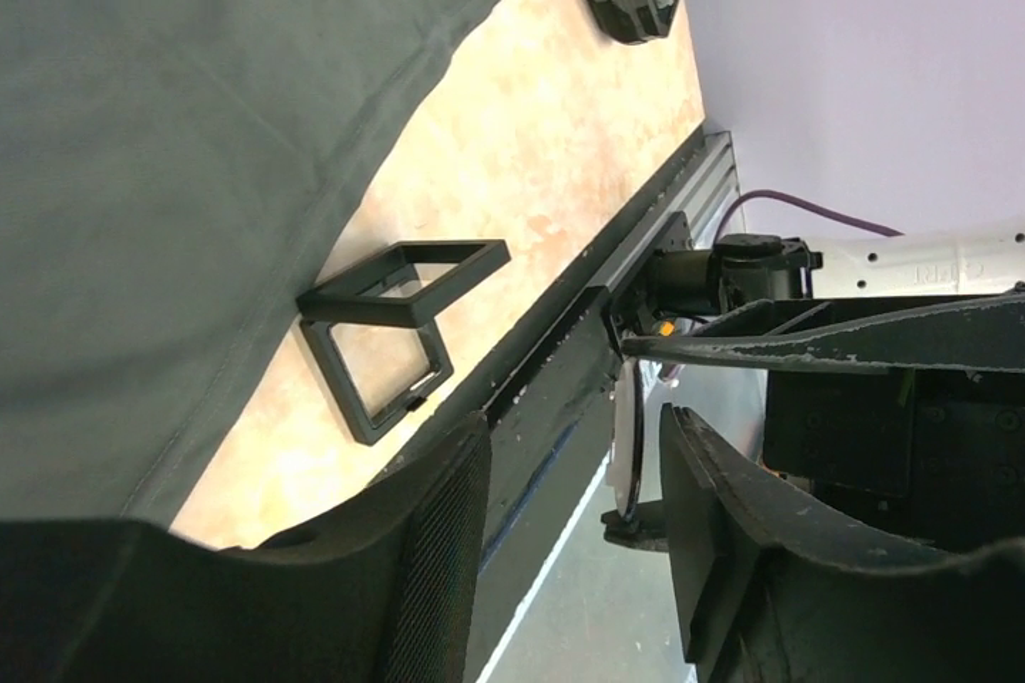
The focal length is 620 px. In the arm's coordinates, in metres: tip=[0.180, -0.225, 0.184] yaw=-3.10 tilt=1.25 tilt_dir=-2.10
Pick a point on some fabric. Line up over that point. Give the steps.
Fabric: pixel (188, 121)
Going straight down, the gripper lands at: (210, 401)
Gap right in the picture ≈ -0.015 m
Gap up in the picture ≈ 0.106 m
Picture right, in the arm's axes = (cos(yaw), sin(yaw)) = (cos(-3.10), sin(-3.10)) = (-0.999, -0.042)
Picture up, in the arm's axes = (-sin(yaw), cos(yaw)) = (0.042, -0.999)
Move = gap right × picture right + gap up × picture up = -0.015 × (-0.999, -0.042) + 0.106 × (0.042, -0.999) = (0.019, -0.105) m
Target = tip + move = (0.180, -0.225) + (0.019, -0.105) = (0.199, -0.330) m
Length of the move = √(0.019² + (-0.105)²) = 0.107 m
Lined up already (within 0.02 m)? 0.107 ≥ 0.02, so no
